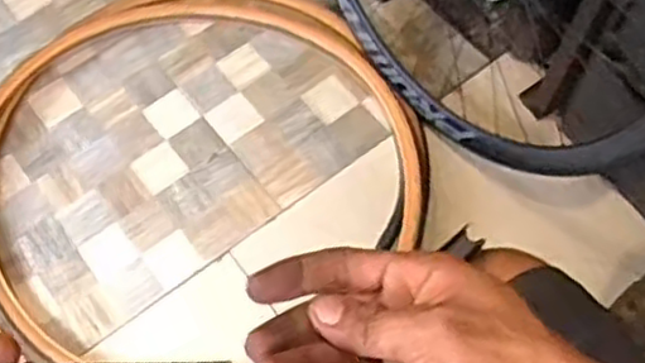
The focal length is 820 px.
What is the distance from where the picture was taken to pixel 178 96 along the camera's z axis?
1.244 m

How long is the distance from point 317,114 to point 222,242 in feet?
0.804

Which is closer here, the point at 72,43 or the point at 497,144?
the point at 497,144

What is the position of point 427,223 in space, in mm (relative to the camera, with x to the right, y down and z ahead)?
(147, 59, 1182)

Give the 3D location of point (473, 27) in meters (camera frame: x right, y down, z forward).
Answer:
(0.238, -0.243, 1.324)

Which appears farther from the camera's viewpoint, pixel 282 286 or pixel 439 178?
pixel 439 178

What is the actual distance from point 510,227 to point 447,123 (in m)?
0.170

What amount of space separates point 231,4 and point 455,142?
42.2 centimetres

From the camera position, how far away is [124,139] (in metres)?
1.209

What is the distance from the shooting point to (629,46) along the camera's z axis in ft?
3.261

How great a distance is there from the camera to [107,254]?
1.126 meters

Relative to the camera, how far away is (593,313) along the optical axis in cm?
63.4

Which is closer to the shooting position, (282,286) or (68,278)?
(282,286)

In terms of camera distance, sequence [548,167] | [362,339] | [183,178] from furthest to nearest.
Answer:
[183,178] > [548,167] > [362,339]

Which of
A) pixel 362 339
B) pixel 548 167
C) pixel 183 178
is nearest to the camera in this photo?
pixel 362 339

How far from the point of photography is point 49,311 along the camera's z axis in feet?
3.546

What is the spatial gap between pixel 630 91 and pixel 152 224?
25.45 inches

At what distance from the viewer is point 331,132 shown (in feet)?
4.003

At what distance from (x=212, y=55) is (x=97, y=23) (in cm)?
19.5

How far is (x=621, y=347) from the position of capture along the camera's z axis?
633 mm

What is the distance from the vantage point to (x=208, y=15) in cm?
130.6

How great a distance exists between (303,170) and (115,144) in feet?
0.937

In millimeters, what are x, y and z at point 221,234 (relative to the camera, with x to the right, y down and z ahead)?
(-141, 74, 1144)
